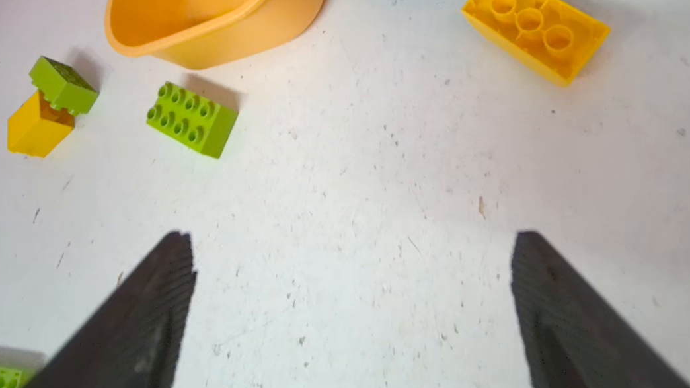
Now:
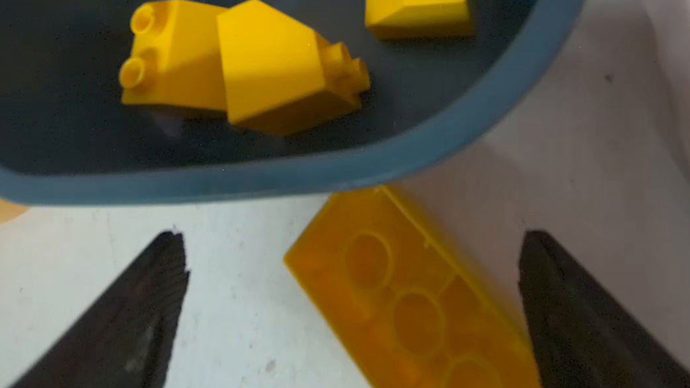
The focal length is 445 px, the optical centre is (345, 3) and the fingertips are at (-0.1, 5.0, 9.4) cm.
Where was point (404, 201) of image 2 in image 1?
out of view
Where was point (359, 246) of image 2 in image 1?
out of view
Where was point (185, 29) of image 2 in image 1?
out of view
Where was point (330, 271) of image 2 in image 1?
[486, 9]
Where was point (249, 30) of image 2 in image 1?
out of view
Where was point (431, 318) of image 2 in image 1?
[537, 17]
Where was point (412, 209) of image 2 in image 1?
out of view
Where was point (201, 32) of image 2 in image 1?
out of view
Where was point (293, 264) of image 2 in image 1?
[468, 10]
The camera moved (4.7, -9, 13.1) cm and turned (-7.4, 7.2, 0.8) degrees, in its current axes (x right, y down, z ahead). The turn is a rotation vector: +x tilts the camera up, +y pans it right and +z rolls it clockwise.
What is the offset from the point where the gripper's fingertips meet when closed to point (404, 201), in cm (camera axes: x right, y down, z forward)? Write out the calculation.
In image 1: out of view, so can't triangulate
Depth by eye ≈ 11.0 cm
Right of the camera ≈ 1.5 cm
Down from the camera ≈ 4.6 cm
Offset = (right, down, depth) − fingertips = (1.5, 4.6, 11.0) − (-0.1, 5.0, 9.4) = (1.6, -0.4, 1.6) cm
Between the fingers? no
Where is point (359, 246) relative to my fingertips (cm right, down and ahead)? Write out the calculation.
In image 1: out of view, so can't triangulate
Depth by eye ≈ 10.9 cm
Right of the camera ≈ 0.4 cm
Down from the camera ≈ 5.6 cm
Offset = (right, down, depth) − fingertips = (0.4, 5.6, 10.9) − (-0.1, 5.0, 9.4) = (0.5, 0.6, 1.5) cm
Between the fingers? maybe
